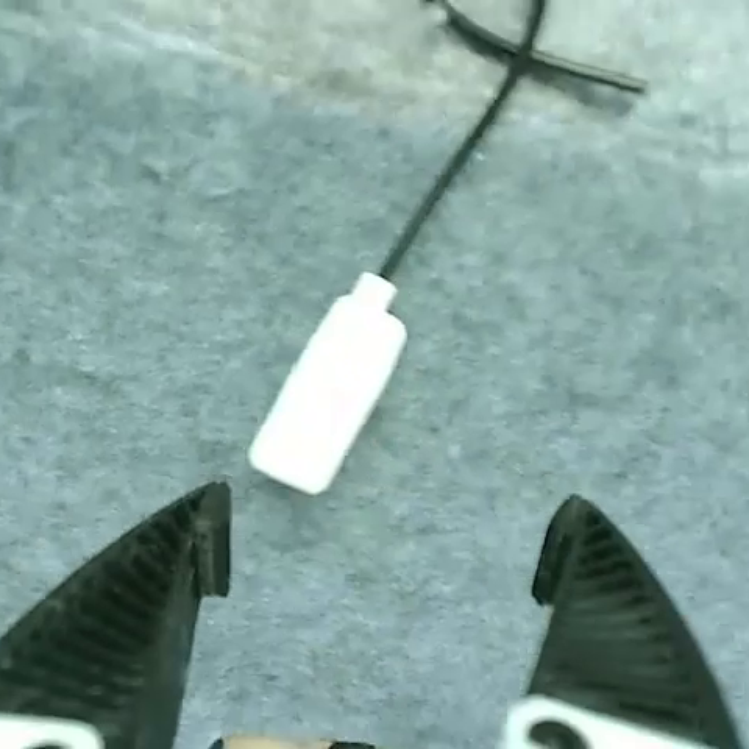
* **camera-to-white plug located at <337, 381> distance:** 17.7 cm.
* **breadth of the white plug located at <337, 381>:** 2.3 cm.
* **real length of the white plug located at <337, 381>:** 5.9 cm.
